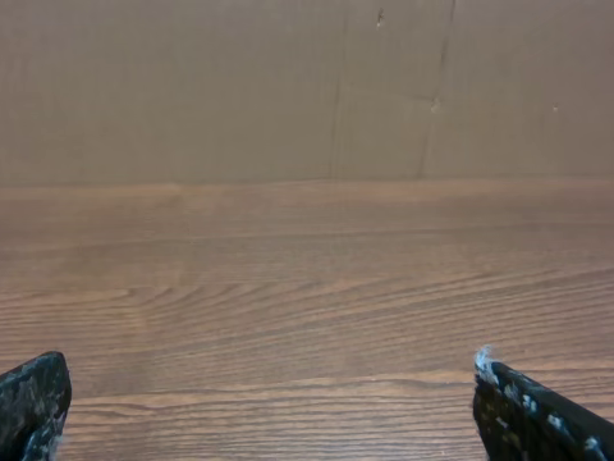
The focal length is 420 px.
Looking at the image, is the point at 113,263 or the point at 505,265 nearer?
the point at 113,263

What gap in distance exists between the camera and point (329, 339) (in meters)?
0.344

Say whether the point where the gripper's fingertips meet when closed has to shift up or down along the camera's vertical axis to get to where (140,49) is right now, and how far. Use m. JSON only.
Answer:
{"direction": "up", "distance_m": 0.264}

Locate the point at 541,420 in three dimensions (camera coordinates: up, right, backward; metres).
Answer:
(-0.034, 0.041, -0.076)

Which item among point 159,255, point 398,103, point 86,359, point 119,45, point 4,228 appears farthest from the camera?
point 398,103

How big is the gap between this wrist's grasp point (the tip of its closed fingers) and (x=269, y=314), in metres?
0.276

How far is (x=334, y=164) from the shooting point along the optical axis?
64.0cm

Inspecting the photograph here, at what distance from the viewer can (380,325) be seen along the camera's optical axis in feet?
1.195

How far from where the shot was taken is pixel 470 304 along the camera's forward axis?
398 mm

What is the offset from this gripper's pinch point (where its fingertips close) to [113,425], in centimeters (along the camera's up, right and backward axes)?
(-9.4, -11.9, -16.7)

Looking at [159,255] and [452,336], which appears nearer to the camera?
[452,336]

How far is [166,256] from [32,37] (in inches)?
13.00

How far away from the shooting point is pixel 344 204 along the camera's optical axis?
1.875 ft

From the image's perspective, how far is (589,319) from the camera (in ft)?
1.277

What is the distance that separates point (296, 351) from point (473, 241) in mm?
280

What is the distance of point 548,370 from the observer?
333mm

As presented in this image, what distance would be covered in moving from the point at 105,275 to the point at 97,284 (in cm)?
1.5

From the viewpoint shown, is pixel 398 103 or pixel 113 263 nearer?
pixel 113 263

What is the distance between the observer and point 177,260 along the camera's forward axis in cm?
43.0

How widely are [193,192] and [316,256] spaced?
0.225m

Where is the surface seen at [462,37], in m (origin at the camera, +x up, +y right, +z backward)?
(0.264, 0.212, -0.581)

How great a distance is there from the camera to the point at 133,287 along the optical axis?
0.387 metres

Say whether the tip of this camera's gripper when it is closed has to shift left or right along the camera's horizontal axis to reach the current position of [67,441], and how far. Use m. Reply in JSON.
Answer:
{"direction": "left", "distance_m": 0.144}

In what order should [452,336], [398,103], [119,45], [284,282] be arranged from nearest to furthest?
[452,336] → [284,282] → [119,45] → [398,103]

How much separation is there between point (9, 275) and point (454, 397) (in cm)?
41.4

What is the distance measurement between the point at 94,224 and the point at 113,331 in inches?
7.85

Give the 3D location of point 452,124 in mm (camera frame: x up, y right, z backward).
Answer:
(160, 218, -643)
